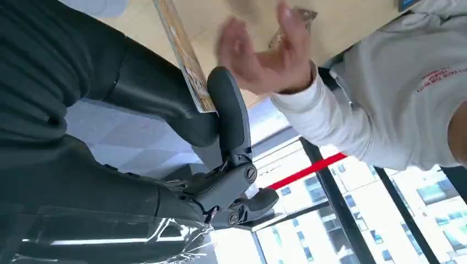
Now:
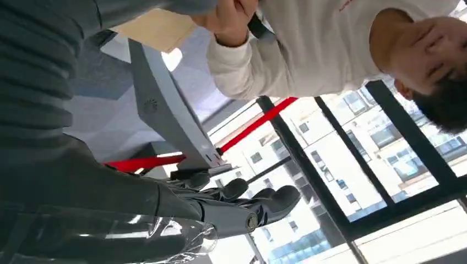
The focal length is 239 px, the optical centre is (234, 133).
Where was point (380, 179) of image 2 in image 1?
[425, 240]
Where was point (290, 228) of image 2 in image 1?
out of view
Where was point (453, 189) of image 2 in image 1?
out of view
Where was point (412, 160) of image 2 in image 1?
[465, 226]
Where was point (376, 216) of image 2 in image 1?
out of view
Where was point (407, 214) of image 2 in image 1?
out of view
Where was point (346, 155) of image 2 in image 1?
[386, 205]
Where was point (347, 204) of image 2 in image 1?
[382, 261]
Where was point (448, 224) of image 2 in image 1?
out of view
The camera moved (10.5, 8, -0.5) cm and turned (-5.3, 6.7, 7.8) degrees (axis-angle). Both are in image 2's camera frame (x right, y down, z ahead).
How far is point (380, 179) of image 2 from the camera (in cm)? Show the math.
Same point in image 1: (425, 240)
Lens distortion: small
With the camera's turn undone = (425, 240) rotated by (5.3, -6.7, -7.8) degrees = (388, 185)
Disparity in x = 388 - 380 = 8 px, too small to triangulate
Estimated depth ≈ 289.4 cm
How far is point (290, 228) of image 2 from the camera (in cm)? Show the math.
Same point in image 1: out of view, so can't triangulate
Estimated depth ≈ 357.8 cm
